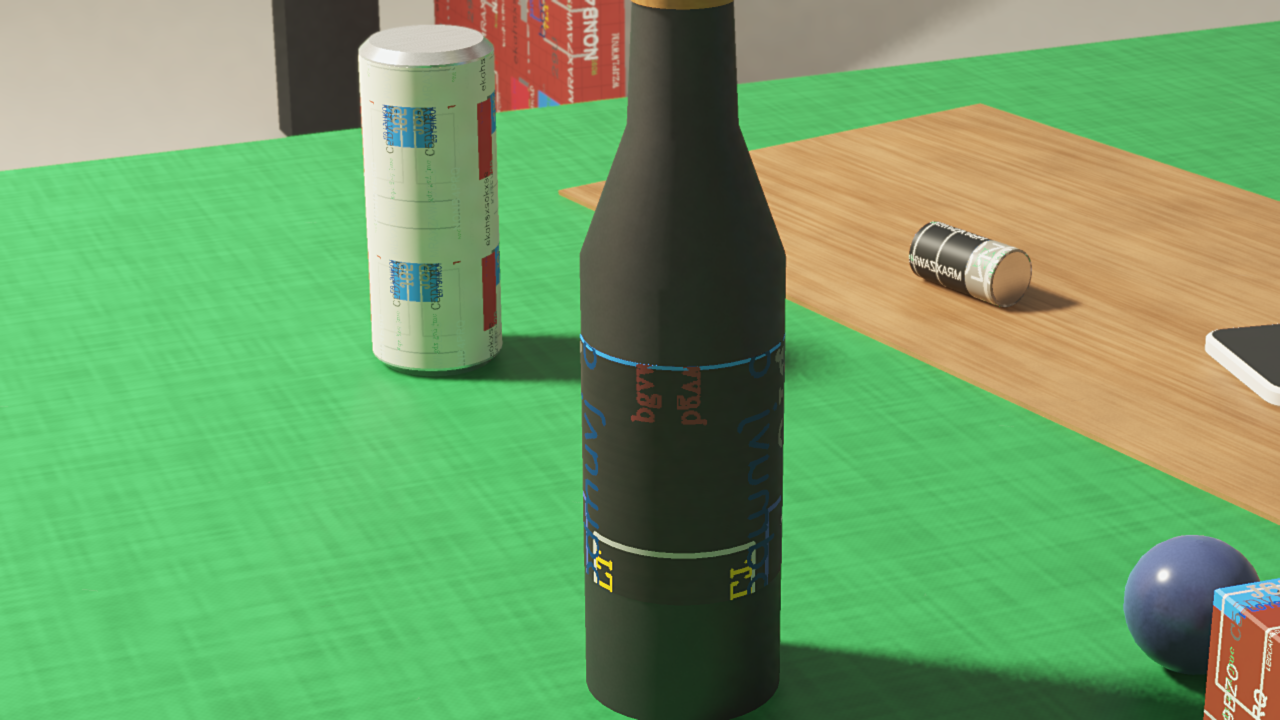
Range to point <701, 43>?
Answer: 68.8 cm
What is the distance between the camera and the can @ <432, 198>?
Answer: 97.9 cm
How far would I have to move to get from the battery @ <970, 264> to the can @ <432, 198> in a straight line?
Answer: 24.3 cm
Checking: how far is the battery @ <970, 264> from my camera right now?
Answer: 107.3 cm
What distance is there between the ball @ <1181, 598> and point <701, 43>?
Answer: 22.5 cm
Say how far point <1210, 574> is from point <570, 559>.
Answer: 21.9 cm
